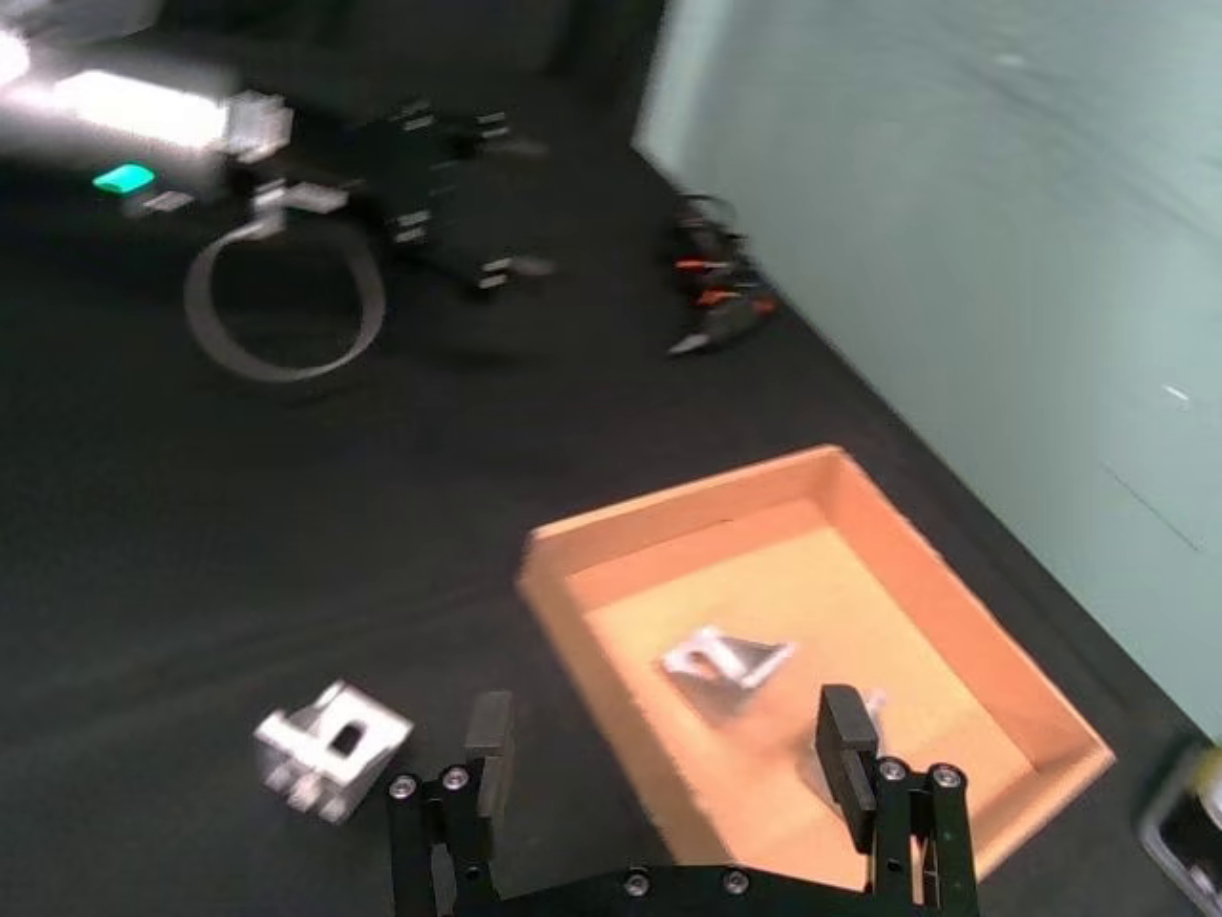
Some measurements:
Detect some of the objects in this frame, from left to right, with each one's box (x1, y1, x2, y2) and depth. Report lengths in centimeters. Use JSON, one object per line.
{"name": "silver metal bracket", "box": [254, 682, 414, 823], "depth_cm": 23.9}
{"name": "orange open box", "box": [521, 447, 1113, 886], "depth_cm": 42.8}
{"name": "silver metal bracket", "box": [661, 627, 796, 722], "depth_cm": 34.4}

